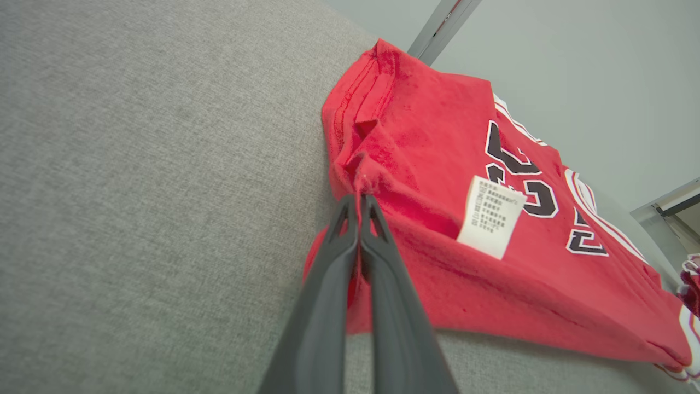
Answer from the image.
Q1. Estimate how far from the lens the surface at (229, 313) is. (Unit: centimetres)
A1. 10.8

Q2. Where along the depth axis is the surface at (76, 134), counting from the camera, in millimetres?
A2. 112

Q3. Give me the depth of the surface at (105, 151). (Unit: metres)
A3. 0.114

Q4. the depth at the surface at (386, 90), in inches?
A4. 9.5

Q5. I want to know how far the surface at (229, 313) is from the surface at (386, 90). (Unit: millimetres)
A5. 211

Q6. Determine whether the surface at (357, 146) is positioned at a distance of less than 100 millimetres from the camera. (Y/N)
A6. N

